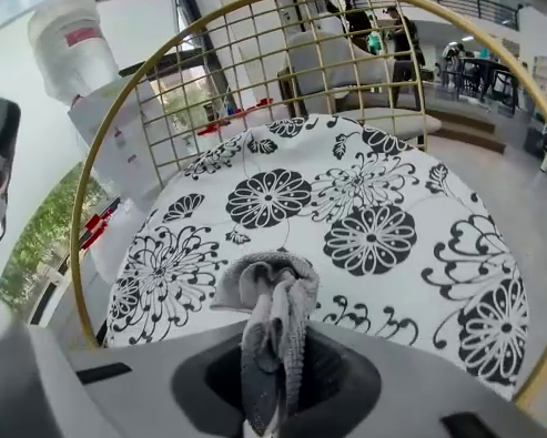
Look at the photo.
The photo places the spot at (x=315, y=346) at a depth of 0.069 m.
The spot at (x=169, y=231) has a depth from the camera of 0.215 m.
The range from the camera to the spot at (x=392, y=209) is 0.140 m.
The distance separating the spot at (x=169, y=231) and the spot at (x=415, y=278) is roughly 0.281 m.
The spot at (x=154, y=189) lies at roughly 0.566 m from the camera.
In this image, the depth of the spot at (x=415, y=278) is roughly 0.100 m.
